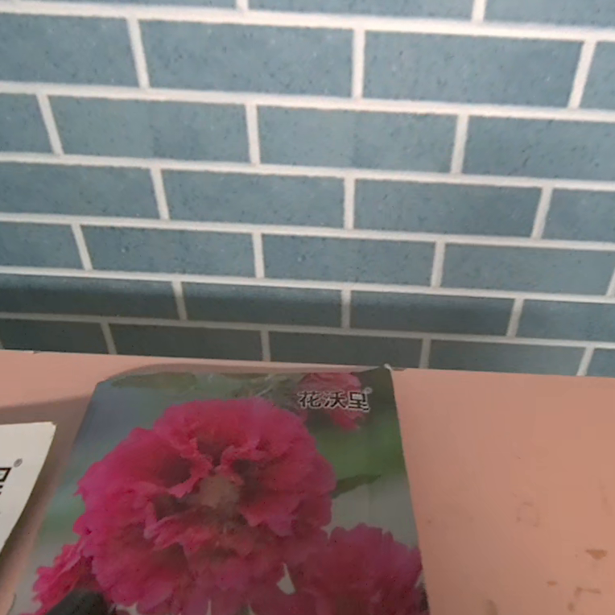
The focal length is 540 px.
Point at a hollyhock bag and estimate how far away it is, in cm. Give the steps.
Location: (229, 509)
Edges: (31, 559), (418, 552)
Span in pixels = √((418 − 31)² + (559 − 552)²) = 387 px
True span ≈ 11.2 cm
Distance = focal length × true span ÷ span in pixels = 540 × 11.2 ÷ 387 = 15.6 cm
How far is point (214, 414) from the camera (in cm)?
19.6
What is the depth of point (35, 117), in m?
0.327
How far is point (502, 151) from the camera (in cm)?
32.7
